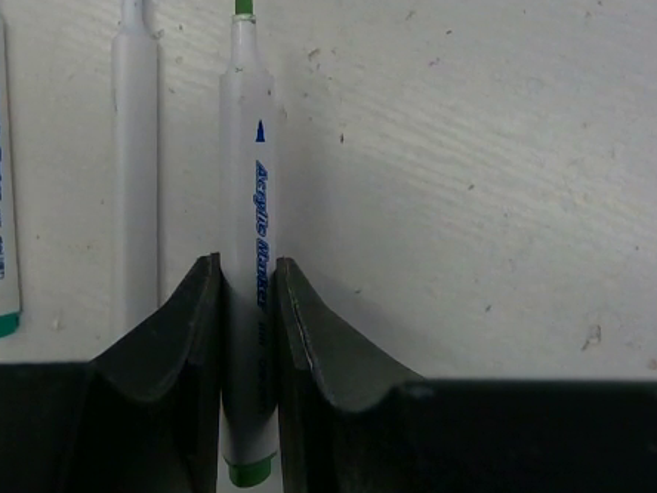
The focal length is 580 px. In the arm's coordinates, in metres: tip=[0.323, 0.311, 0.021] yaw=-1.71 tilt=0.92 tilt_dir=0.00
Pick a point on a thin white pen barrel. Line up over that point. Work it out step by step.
Thin white pen barrel: pixel (249, 110)
Going straight down, the gripper lands at: (247, 248)
Error right in the picture ≈ 0.004 m
Error up in the picture ≈ 0.032 m
Picture right, in the arm's axes = (cos(yaw), sin(yaw)) = (cos(-1.71), sin(-1.71)) = (-0.139, -0.990)
Picture up, in the arm's axes = (-sin(yaw), cos(yaw)) = (0.990, -0.139)
Move = error right * picture right + error up * picture up = 0.004 * (-0.139, -0.990) + 0.032 * (0.990, -0.139) = (0.031, -0.008) m
Target = tip + move = (0.323, 0.311) + (0.031, -0.008) = (0.354, 0.303) m
Distance to move = sqrt(0.031^2 + (-0.008)^2) = 0.032 m
Already lined up (within 0.02 m)? 0.032 >= 0.02, so no
